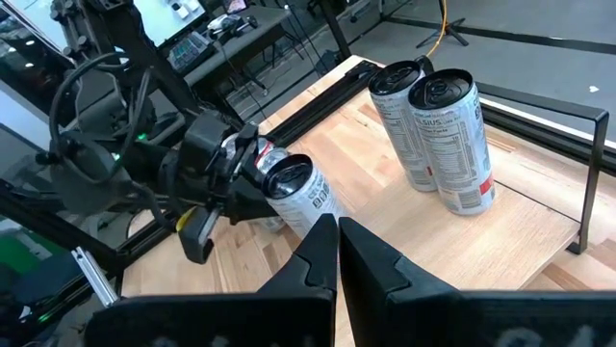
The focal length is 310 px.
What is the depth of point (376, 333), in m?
0.064
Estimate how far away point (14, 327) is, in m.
0.665
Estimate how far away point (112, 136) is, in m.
0.333
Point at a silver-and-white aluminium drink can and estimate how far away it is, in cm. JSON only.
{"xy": [298, 192], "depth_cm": 29.2}
